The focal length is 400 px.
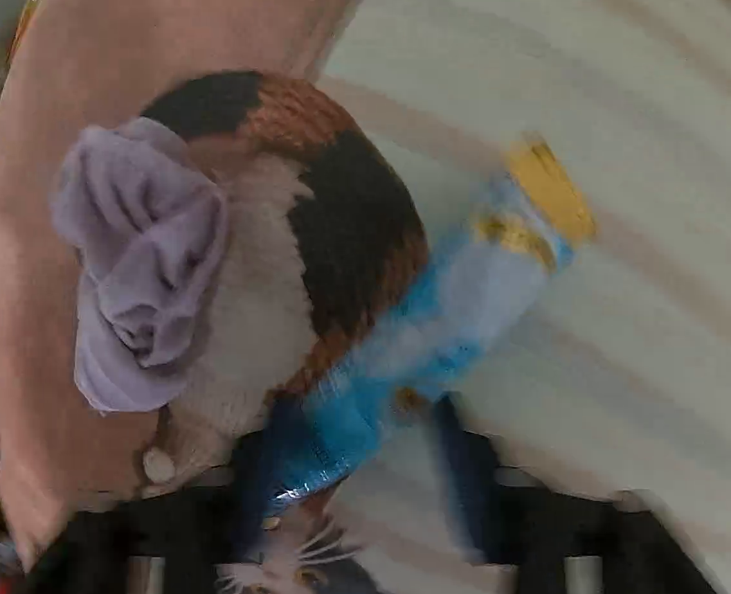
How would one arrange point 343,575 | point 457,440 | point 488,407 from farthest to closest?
point 343,575 > point 488,407 > point 457,440

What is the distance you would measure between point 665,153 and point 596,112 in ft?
0.08

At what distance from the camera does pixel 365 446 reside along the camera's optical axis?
104mm

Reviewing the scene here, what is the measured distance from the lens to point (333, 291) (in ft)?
0.39

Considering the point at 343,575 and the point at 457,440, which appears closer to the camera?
the point at 457,440

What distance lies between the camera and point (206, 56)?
0.12 meters

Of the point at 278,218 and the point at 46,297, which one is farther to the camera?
the point at 46,297

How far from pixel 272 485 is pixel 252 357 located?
5.6 cm

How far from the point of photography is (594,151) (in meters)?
0.09

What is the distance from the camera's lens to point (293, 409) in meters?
0.10

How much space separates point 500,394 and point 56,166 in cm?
21.5

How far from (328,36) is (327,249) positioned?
0.07 meters

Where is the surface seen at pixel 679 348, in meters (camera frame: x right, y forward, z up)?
(0.099, 0.095, -0.016)

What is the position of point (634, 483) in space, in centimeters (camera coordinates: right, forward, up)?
(9.5, 10.5, -6.6)

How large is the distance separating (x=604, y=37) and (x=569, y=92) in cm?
2.6

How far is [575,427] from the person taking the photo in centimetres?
10.8

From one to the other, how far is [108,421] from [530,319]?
0.19m

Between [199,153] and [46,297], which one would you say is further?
[46,297]

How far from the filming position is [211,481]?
0.08 metres

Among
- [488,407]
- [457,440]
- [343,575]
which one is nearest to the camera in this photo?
[457,440]

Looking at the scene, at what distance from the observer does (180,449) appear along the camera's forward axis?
0.15 m

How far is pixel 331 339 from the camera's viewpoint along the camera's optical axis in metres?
0.12

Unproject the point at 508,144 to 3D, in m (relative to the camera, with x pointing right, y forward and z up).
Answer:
(0.040, 0.100, 0.043)
